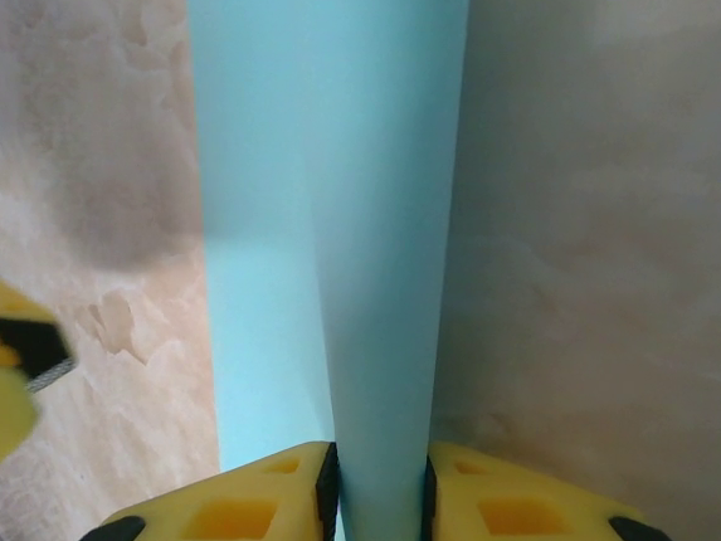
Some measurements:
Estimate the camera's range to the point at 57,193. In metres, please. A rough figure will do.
Relative to the camera, the point at 57,193 sits at a depth of 0.21 m.
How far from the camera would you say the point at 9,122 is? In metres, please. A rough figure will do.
The point at 9,122 has a depth from the camera of 0.23 m.
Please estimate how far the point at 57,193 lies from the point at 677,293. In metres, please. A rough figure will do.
Straight-line distance, the point at 57,193 to the point at 677,293: 0.22 m.
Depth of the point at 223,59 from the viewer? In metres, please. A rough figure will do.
The camera sees the point at 223,59 at a depth of 0.12 m.
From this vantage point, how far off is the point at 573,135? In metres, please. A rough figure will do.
The camera is separated from the point at 573,135 by 0.07 m.
